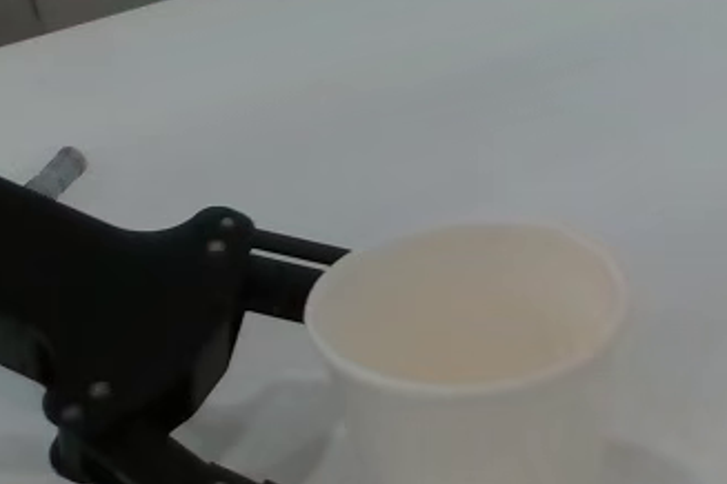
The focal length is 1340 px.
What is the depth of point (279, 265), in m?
0.35
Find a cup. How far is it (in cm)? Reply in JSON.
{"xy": [465, 338], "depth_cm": 35.1}
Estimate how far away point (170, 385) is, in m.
0.31
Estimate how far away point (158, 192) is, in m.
0.56
